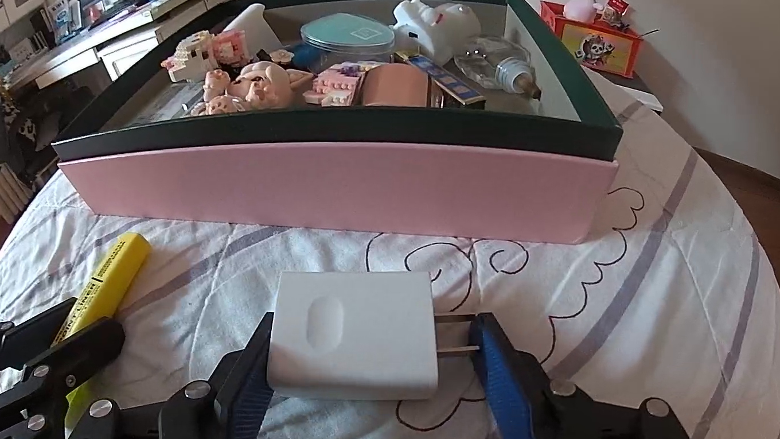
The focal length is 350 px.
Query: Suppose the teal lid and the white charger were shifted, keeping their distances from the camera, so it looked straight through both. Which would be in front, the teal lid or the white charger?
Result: the white charger
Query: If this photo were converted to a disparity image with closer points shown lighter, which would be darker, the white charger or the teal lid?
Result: the teal lid
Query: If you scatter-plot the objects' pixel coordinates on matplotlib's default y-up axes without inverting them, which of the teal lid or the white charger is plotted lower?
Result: the teal lid
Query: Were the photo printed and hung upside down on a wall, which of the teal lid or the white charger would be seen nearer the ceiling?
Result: the white charger
